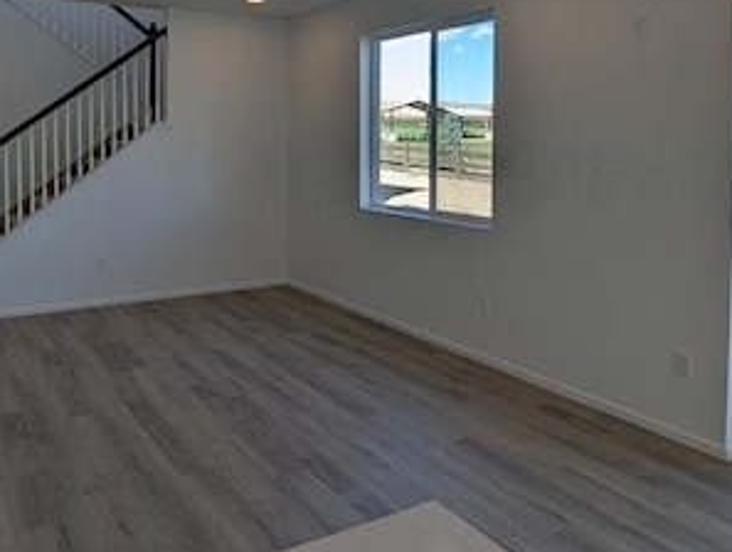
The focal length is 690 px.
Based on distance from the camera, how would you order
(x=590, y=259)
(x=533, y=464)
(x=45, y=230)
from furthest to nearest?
(x=45, y=230) > (x=590, y=259) > (x=533, y=464)

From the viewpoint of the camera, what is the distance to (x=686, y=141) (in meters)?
3.52

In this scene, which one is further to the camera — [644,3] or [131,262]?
[131,262]

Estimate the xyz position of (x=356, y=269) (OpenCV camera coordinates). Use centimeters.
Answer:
(-11, -8, 590)

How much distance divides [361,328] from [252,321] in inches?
33.7

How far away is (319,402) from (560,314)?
1473mm

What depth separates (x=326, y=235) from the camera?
621cm

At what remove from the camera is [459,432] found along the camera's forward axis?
12.2ft

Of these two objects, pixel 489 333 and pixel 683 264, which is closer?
pixel 683 264

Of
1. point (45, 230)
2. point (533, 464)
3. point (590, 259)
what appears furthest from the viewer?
point (45, 230)

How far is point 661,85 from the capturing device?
3.57 m

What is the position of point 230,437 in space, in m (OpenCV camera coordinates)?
(-0.69, 0.77, 3.53)

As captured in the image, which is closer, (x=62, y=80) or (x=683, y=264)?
(x=683, y=264)

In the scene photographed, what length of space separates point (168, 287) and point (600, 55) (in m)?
4.12

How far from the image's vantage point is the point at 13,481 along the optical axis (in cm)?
299

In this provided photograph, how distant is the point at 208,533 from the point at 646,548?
1.59m

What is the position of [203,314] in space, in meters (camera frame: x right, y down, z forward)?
(-1.37, 0.29, 5.72)

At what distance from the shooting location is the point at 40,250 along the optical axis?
5512mm

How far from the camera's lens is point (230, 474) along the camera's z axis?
3.18 metres

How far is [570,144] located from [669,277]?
879 mm

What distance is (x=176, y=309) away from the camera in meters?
5.86

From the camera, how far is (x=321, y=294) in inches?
250

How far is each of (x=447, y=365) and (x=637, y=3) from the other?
2.43m
